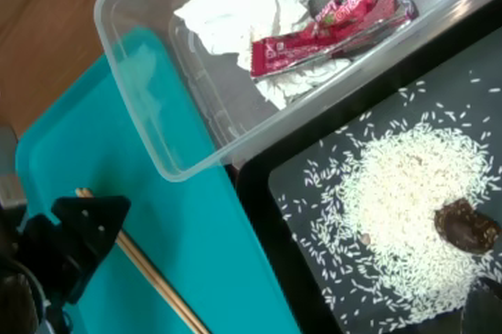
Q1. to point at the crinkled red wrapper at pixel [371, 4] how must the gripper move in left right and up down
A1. right 96 mm; up 19 mm

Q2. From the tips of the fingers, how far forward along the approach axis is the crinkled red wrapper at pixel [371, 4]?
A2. approx. 291 mm

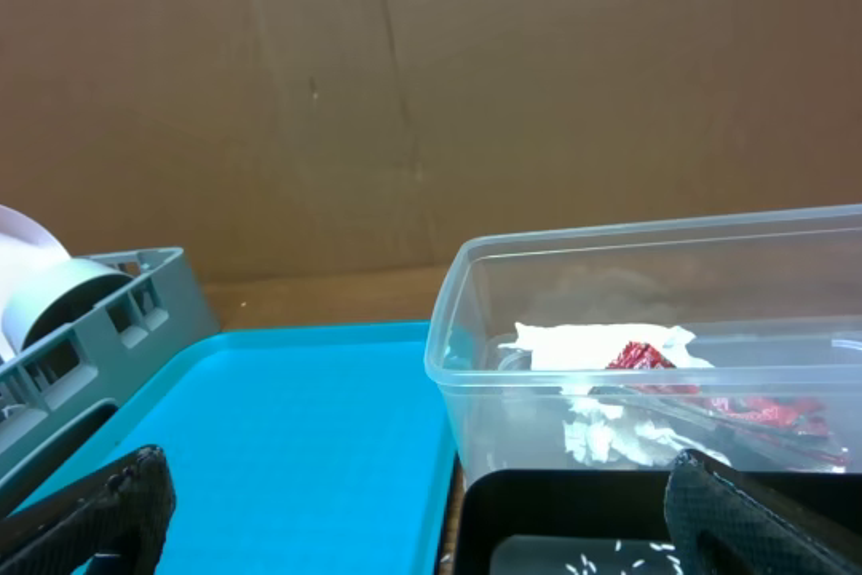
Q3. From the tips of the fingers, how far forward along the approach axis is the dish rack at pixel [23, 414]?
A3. approx. 233 mm

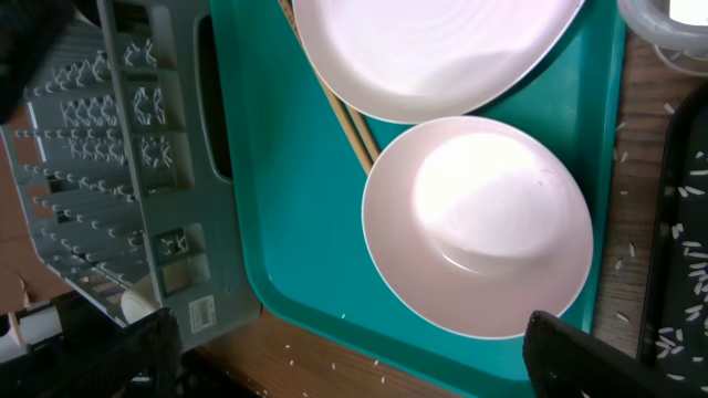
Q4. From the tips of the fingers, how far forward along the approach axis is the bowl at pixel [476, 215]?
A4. approx. 127 mm

